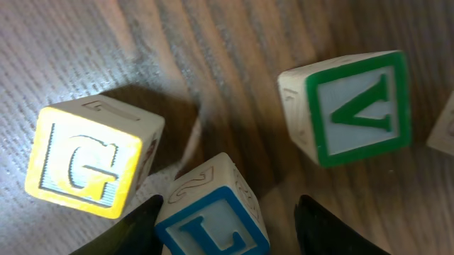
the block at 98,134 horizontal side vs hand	Left.
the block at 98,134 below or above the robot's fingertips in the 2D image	Above.
